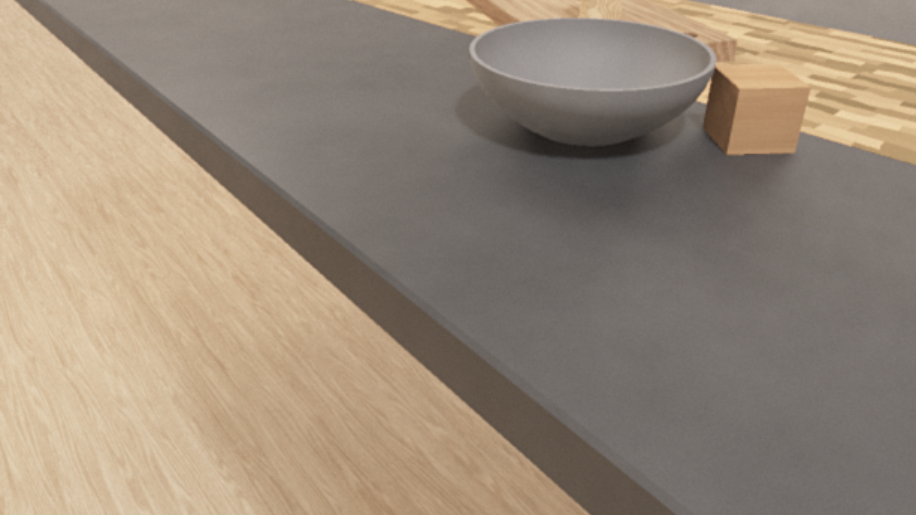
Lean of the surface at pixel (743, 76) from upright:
90 deg
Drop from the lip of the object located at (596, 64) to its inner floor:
0.036 m
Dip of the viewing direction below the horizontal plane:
33 deg
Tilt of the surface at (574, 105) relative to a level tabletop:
75 deg
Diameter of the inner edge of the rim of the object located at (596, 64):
0.116 m
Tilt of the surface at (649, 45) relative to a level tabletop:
70 deg
